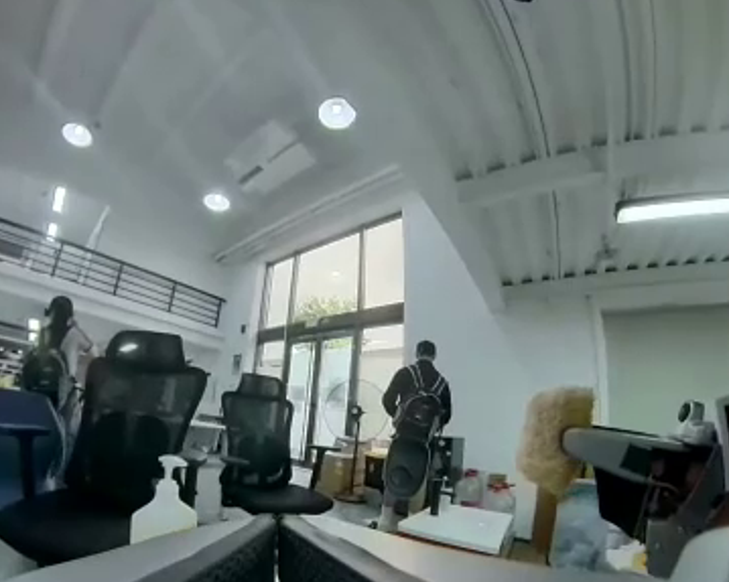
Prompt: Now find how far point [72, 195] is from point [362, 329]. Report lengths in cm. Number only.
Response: 620.7

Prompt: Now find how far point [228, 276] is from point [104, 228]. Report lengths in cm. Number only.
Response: 297.0

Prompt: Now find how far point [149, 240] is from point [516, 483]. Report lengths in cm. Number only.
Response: 732.9

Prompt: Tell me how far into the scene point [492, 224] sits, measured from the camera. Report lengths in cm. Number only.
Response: 273.8

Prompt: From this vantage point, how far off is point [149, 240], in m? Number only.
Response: 5.456

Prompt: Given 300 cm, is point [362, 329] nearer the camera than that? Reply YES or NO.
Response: NO.

